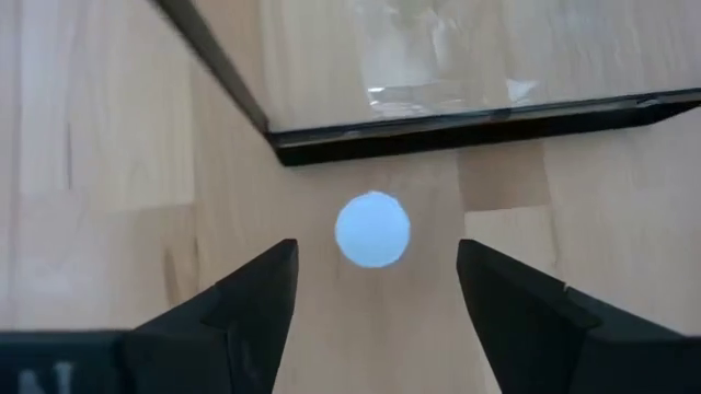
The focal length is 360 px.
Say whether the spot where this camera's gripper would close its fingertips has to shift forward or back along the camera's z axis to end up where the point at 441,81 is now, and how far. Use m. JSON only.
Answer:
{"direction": "forward", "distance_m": 0.038}

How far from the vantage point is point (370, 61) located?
0.485 ft

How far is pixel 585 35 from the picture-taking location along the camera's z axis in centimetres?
18.7

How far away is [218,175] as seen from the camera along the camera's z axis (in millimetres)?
189

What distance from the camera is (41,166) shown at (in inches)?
7.54

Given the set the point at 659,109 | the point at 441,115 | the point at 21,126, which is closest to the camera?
the point at 441,115

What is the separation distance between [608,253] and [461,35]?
5.33 inches

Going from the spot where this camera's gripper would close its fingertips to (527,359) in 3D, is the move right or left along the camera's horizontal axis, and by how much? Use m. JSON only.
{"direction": "right", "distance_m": 0.026}

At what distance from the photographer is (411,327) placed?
0.590 feet

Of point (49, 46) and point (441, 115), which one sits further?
point (49, 46)

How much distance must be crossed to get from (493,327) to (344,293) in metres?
0.105

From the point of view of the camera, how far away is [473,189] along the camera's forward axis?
188 mm

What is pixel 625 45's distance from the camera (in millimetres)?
189

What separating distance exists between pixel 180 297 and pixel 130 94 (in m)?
0.115

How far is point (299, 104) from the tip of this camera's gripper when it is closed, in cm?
7.4

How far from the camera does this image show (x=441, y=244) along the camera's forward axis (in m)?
0.185

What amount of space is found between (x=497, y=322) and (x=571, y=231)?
13.1cm

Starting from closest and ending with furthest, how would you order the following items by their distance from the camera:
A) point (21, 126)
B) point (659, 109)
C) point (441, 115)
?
point (441, 115) < point (659, 109) < point (21, 126)

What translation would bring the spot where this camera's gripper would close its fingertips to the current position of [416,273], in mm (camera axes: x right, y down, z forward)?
(24, 21, 74)

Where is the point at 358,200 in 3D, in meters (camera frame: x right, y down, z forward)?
(0.003, 0.002, 0.126)

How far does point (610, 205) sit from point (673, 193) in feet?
0.112

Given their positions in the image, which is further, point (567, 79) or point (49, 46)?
point (49, 46)

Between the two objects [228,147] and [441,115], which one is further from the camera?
[228,147]

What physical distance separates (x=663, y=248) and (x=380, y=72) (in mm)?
174

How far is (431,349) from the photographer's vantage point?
0.586 ft

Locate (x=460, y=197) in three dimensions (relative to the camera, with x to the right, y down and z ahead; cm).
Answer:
(5.9, 0.1, 18.8)

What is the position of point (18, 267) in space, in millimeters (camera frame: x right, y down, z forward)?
(-175, 38, 185)
